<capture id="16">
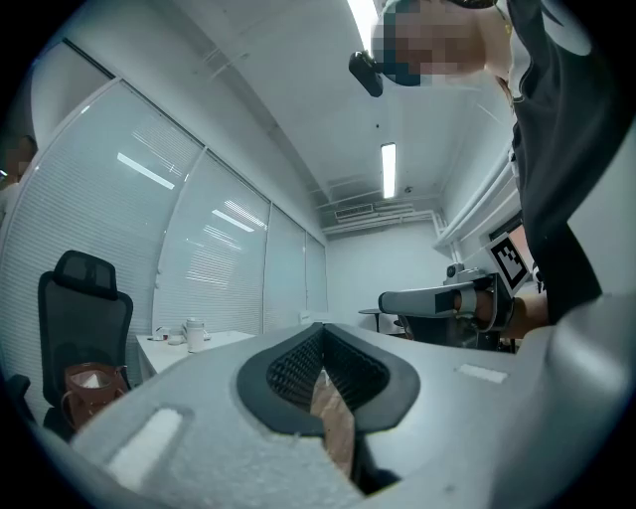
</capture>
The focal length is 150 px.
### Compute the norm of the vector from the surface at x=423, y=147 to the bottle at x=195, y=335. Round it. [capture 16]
About 355 cm

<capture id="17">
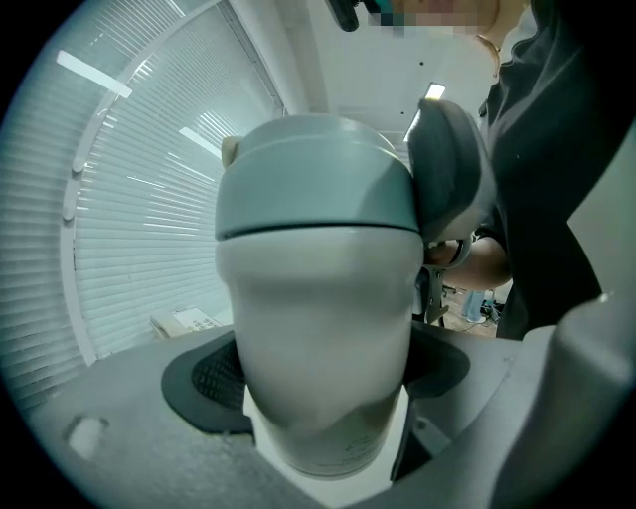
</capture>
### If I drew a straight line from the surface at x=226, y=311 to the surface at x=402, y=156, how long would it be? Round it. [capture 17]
About 376 cm

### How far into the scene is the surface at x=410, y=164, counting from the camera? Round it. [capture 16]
About 234 cm

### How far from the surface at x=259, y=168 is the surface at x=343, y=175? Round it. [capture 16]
About 172 cm

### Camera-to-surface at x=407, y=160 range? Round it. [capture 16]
About 227 cm

